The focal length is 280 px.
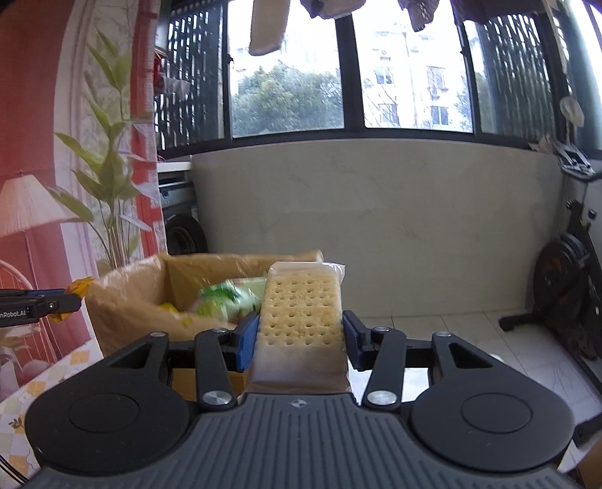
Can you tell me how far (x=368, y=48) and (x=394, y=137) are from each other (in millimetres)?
569

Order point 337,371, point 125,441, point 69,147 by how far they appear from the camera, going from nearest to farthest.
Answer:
point 125,441
point 337,371
point 69,147

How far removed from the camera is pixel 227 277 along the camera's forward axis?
1.414 ft

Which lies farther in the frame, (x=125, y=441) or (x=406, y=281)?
(x=406, y=281)

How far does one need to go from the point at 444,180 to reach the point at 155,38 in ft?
4.756

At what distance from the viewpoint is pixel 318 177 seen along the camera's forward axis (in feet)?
4.592

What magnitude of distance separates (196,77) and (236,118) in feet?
1.554

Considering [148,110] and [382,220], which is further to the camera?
[382,220]

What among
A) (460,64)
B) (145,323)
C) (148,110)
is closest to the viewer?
(145,323)

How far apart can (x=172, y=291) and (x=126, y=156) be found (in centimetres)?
50.2

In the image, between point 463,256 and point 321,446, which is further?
point 463,256

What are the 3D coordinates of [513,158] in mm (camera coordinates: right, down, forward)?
(1181, -507, 1166)

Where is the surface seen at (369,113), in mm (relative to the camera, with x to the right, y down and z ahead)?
(382, -756, 1397)

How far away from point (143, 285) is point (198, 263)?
10.1cm

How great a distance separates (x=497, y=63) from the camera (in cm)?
116.6

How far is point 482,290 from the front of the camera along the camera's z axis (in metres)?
1.398

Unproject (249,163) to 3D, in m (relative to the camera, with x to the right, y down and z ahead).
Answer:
(-0.274, -0.462, 1.435)

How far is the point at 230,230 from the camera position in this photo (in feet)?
5.058

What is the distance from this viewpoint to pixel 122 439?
3.7 centimetres

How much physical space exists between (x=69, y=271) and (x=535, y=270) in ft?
6.675

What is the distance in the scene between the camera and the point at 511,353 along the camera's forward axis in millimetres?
1029

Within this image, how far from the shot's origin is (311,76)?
138.8 cm

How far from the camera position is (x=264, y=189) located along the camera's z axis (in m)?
1.456
